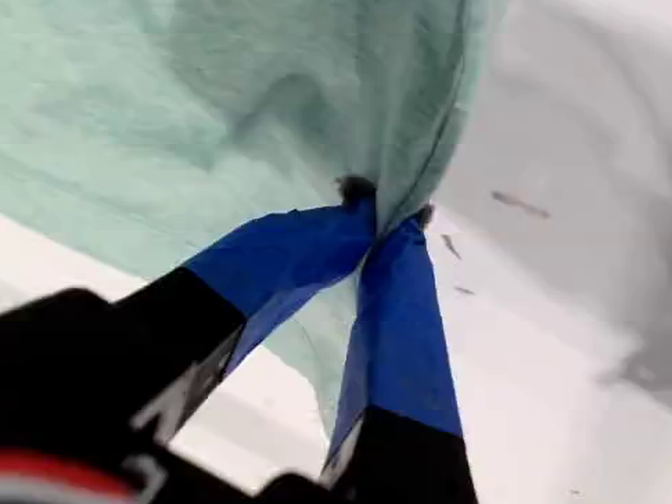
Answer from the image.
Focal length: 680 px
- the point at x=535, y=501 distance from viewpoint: 271 mm
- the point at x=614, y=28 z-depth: 169 mm
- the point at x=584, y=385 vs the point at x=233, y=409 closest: The point at x=584, y=385
